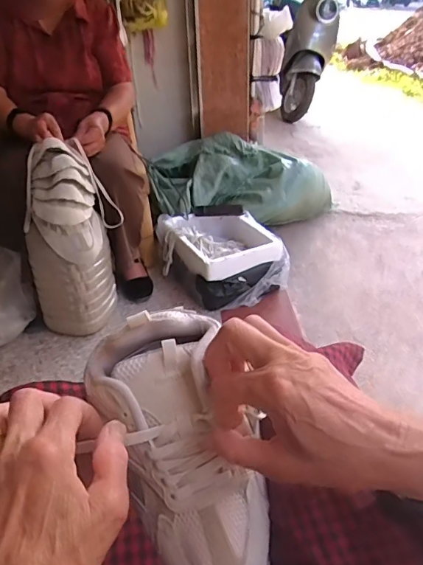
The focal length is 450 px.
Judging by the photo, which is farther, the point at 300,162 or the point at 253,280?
the point at 300,162

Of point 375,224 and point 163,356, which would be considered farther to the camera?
point 375,224

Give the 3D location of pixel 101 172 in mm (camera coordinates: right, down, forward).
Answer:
(-275, -275, 1117)

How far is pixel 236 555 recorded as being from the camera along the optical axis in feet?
1.029

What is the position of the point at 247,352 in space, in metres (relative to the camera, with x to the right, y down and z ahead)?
(0.024, 0.047, 0.301)

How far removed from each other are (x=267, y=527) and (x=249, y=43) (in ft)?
6.285

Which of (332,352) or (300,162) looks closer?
(332,352)

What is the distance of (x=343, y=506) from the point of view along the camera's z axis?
0.336 metres

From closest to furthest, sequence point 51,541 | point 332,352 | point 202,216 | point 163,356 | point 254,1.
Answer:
point 51,541 → point 163,356 → point 332,352 → point 202,216 → point 254,1

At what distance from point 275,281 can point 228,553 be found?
3.408 ft

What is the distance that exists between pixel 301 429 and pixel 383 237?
162.4 cm

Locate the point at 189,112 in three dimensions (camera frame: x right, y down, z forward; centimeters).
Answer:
(-9.2, -72.1, 190.2)

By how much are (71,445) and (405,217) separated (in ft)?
6.506

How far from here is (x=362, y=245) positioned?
166.6 centimetres

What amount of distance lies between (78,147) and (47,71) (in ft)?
0.989

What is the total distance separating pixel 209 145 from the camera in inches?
69.73

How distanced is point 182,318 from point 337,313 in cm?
104.6

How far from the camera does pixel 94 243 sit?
1100 mm

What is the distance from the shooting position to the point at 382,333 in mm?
1221

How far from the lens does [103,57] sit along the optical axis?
4.138ft

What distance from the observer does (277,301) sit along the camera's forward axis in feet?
4.459

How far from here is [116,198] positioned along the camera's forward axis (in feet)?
3.753

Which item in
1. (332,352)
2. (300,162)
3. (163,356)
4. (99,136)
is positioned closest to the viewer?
(163,356)
